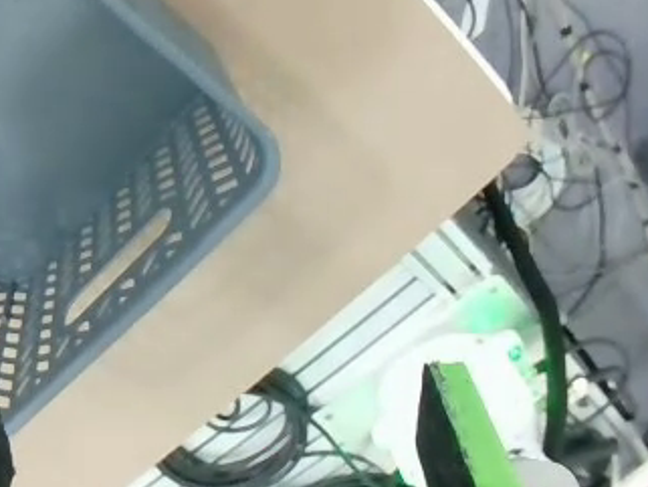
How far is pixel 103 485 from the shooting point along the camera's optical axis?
54.4 centimetres

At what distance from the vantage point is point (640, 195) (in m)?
1.689

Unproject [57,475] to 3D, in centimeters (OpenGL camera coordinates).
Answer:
(-20.5, -18.4, -52.9)

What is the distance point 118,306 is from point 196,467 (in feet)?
1.616

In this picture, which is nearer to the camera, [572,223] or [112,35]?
[112,35]

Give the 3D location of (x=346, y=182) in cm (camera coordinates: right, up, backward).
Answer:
(1.4, 3.7, -44.6)

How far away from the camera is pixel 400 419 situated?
0.750 meters

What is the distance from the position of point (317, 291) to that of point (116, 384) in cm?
15.6

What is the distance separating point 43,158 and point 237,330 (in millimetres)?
175

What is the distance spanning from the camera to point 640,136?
1602mm

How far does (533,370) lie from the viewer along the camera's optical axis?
0.736 meters

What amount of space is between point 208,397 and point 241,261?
0.117m

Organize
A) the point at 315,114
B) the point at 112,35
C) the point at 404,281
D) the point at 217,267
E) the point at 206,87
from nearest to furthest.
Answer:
the point at 206,87
the point at 112,35
the point at 315,114
the point at 217,267
the point at 404,281

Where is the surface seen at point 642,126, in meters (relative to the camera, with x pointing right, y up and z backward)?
(0.747, 0.267, -1.587)

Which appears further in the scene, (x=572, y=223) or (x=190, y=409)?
(x=572, y=223)

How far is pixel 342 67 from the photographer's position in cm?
40.6

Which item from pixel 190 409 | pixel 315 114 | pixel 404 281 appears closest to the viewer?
pixel 315 114

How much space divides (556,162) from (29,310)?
1383 millimetres

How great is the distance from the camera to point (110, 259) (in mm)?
361

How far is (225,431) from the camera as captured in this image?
738mm

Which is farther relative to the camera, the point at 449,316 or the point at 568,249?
the point at 568,249

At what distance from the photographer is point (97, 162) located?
0.401 meters

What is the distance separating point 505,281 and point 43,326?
0.471 meters
